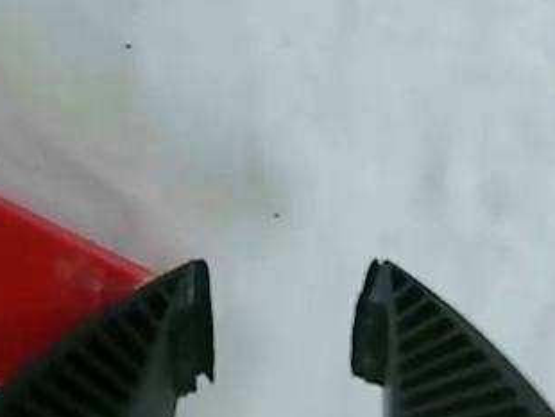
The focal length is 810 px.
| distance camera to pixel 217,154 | 6.0 in. |
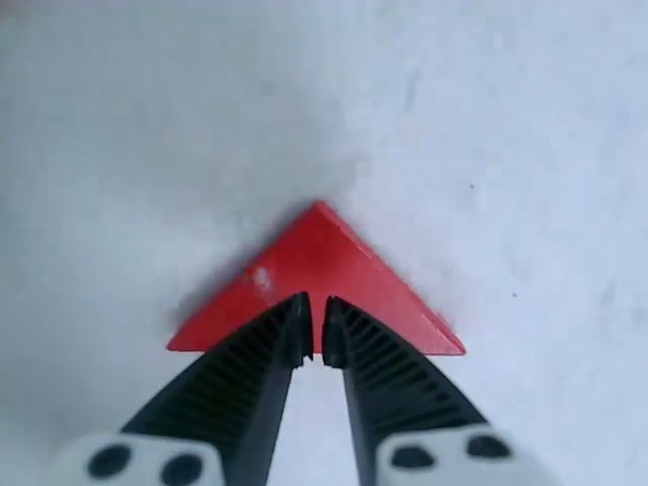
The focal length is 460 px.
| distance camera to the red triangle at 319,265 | 5.7 in. |
